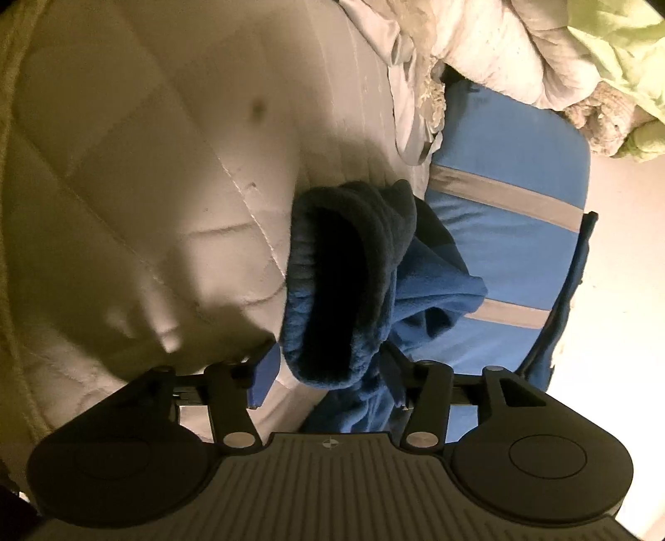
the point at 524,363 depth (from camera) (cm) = 57.8
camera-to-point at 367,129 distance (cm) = 21.4
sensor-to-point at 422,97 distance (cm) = 30.3
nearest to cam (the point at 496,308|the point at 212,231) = point at 212,231
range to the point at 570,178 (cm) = 40.3
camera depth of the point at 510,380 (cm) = 8.1
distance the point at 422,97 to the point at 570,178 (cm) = 33.1
